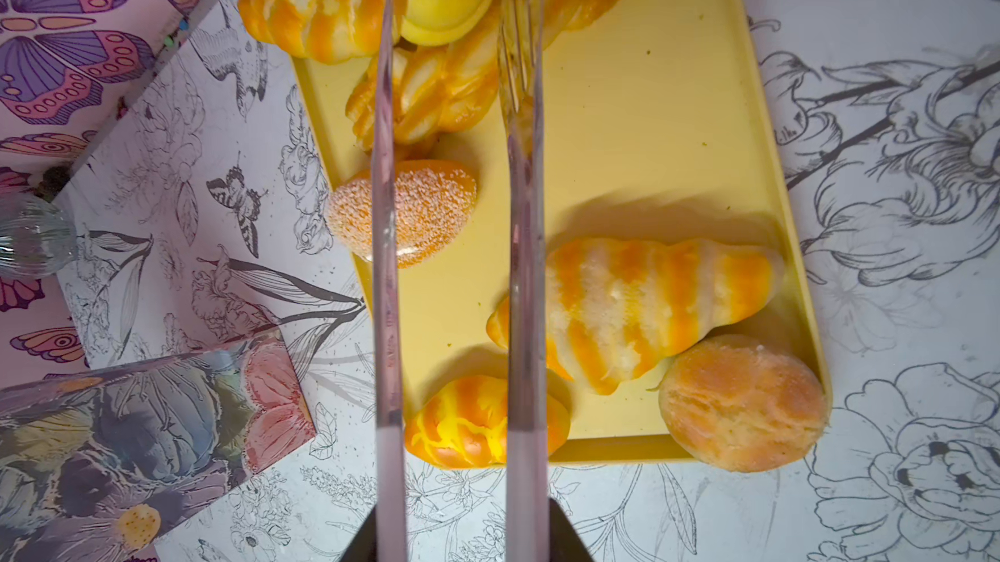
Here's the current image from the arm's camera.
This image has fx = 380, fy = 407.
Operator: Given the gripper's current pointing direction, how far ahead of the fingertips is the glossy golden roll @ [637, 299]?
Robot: 10.5 centimetres.
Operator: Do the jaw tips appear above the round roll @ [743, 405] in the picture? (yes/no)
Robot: No.
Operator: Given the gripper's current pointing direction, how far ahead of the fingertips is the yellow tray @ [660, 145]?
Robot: 15.6 centimetres.
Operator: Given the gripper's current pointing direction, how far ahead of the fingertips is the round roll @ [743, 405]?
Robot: 7.7 centimetres.
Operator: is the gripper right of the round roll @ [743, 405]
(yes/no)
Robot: No.
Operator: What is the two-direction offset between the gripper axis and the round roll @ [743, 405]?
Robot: Right by 12.7 centimetres and down by 3.1 centimetres.
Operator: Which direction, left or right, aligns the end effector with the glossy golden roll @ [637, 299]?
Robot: Right.
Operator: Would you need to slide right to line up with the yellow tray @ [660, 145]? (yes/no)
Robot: Yes.
